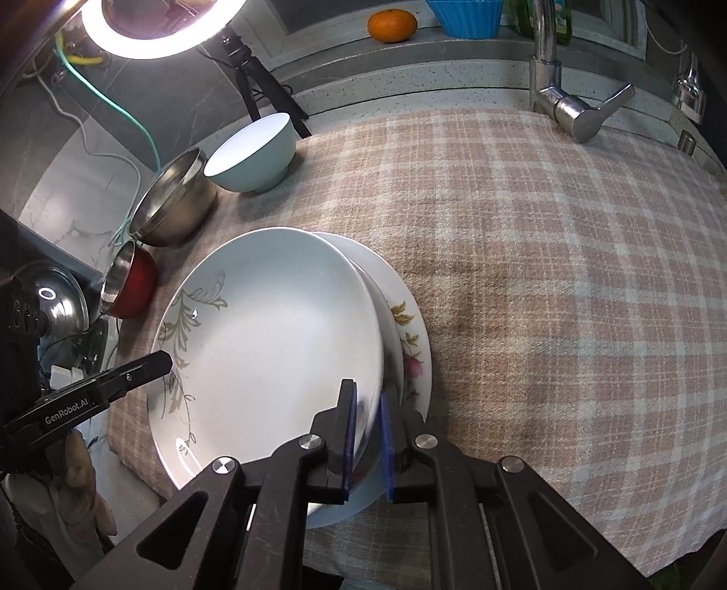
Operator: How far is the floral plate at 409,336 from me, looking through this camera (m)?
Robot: 0.150
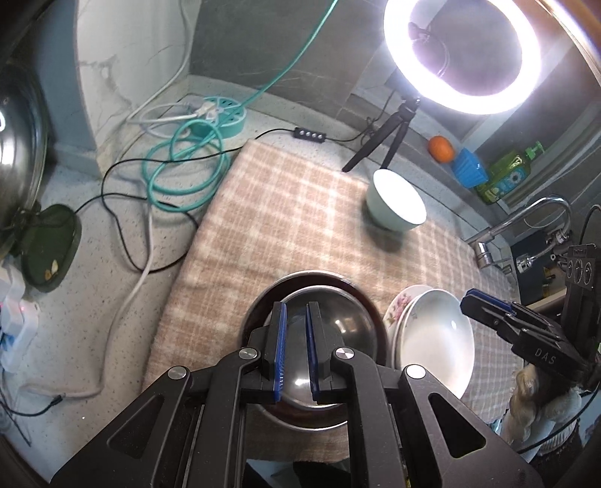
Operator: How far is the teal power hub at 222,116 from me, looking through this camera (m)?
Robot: 0.369
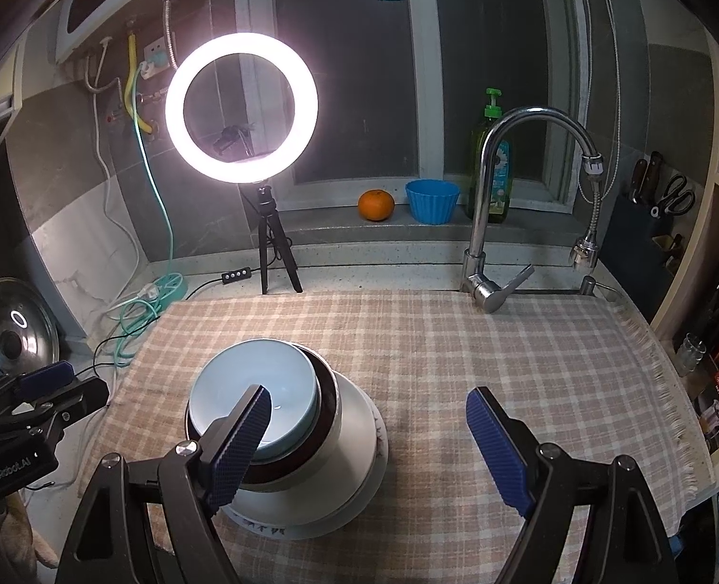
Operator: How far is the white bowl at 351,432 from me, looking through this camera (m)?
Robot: 0.256
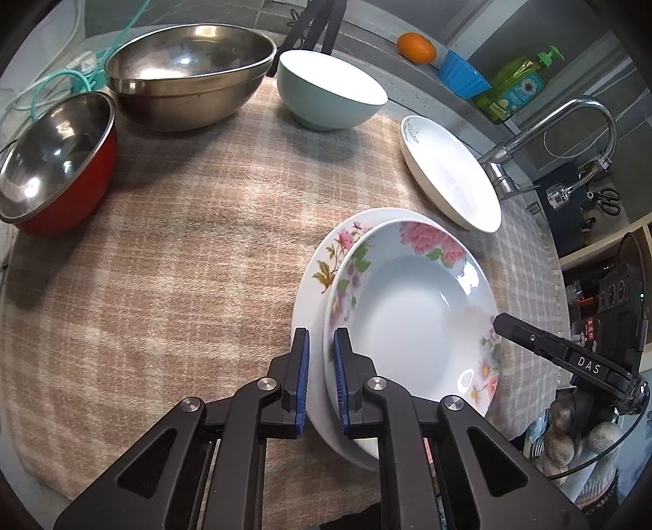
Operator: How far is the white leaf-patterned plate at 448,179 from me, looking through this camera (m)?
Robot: 0.281
